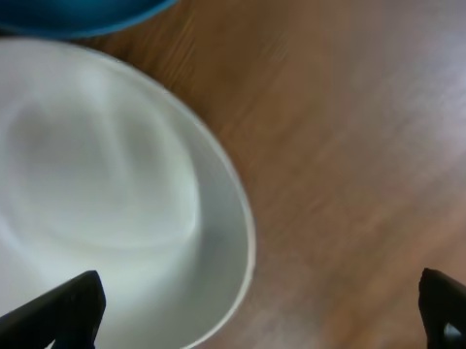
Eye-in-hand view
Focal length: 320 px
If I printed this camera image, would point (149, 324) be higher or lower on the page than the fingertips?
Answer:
Point (149, 324) is lower in the camera image.
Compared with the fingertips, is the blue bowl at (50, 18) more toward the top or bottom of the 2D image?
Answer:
The blue bowl at (50, 18) is nearer the top of the 2D image than the fingertips.
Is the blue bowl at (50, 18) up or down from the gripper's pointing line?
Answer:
Go up.
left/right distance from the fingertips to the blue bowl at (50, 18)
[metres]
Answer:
0.095 m left, roughly.
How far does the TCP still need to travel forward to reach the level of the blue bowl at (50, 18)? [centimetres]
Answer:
8.9 cm from the fingertips.
